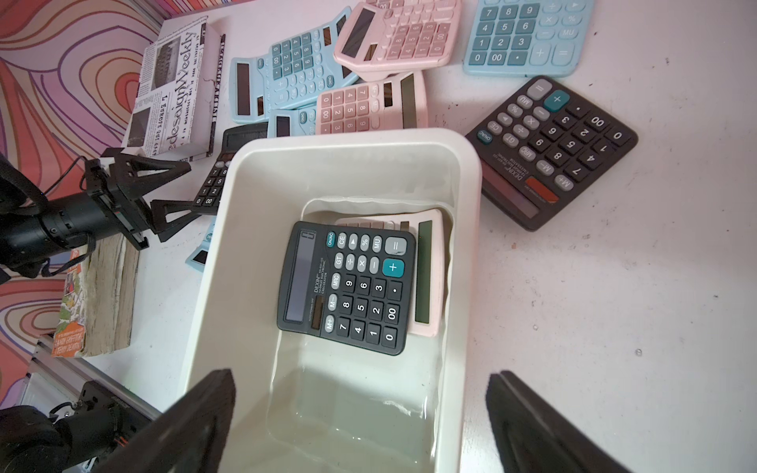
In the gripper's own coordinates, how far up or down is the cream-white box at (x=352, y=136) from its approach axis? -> Up 6.0 cm
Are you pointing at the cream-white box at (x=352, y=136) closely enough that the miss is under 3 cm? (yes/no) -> No
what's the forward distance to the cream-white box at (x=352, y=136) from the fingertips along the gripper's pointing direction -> 15.5 cm
